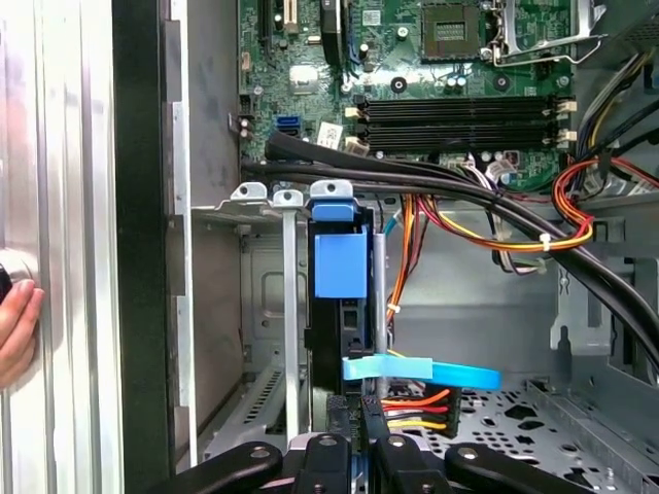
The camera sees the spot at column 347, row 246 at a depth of 0.167 metres.
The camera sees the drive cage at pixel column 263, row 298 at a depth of 0.327 metres.
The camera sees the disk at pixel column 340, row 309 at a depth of 0.171 metres.
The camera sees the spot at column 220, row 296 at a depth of 0.270 metres.
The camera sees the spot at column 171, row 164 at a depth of 0.159 metres.
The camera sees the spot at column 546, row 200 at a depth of 0.295 metres.
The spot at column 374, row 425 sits 0.129 metres from the camera.
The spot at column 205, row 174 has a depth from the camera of 0.242 metres.
